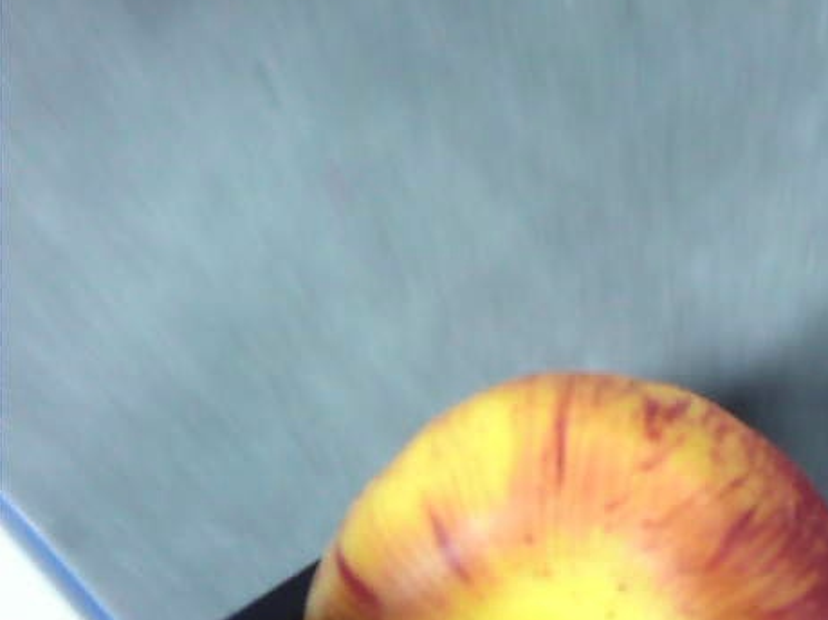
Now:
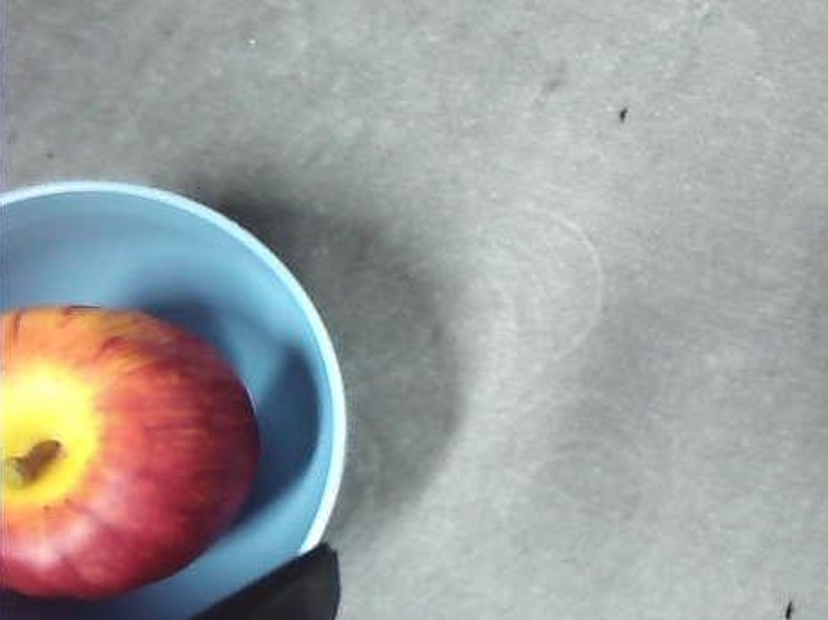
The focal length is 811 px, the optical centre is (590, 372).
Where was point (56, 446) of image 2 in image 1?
out of view
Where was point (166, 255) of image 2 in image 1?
hidden
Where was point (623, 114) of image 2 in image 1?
out of view
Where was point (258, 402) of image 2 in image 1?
hidden
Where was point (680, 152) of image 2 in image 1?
out of view
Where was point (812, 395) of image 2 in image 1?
out of view
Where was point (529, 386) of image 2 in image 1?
out of view
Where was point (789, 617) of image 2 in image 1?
out of view
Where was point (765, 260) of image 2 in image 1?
out of view
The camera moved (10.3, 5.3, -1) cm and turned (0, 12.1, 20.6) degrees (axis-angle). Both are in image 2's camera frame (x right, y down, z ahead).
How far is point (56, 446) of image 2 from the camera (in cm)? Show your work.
In image 1: out of view, so can't triangulate
Depth by eye ≈ 18.0 cm
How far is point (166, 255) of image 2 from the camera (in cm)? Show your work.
In image 1: hidden, so can't triangulate
Depth by eye ≈ 22.1 cm
